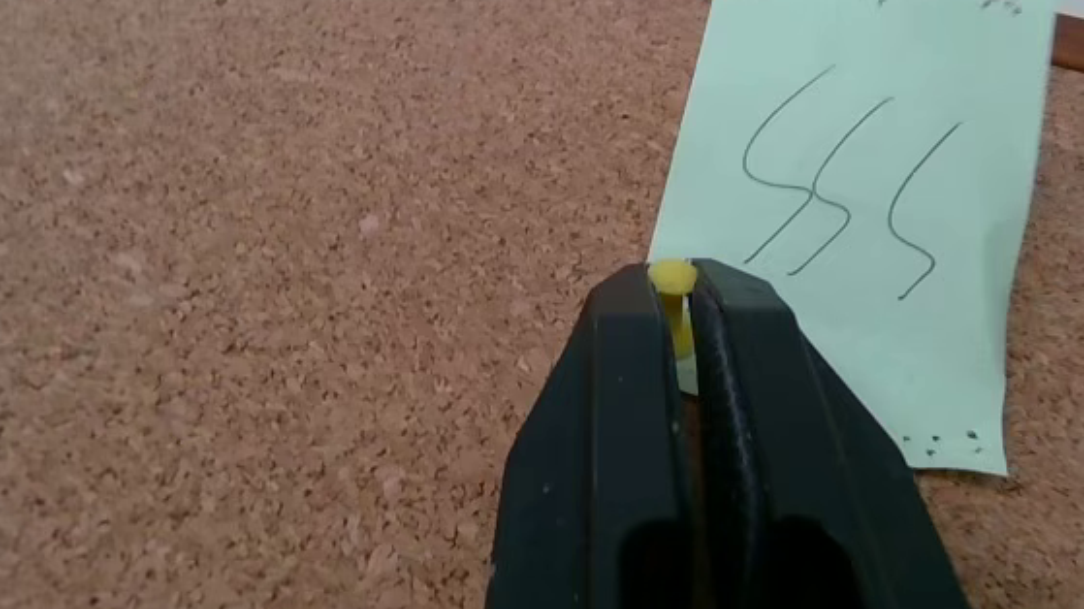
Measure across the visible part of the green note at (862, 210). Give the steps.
Physical size ≈ 5.2 cm
Edge pixels: (666, 189), (1022, 227)
Apparent size = √((1022 − 666)² + (227 − 189)²) = 358 px
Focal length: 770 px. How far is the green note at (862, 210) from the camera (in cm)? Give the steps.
Distance = focal length × physical size / apparent size = 770 × 5.2 / 358 = 11.2 cm
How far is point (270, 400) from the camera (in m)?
0.099
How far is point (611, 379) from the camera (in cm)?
7.3
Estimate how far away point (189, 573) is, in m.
0.084
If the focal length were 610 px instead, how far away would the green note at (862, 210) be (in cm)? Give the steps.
Distance = focal length × physical size / apparent size = 610 × 5.2 / 358 = 8.9 cm
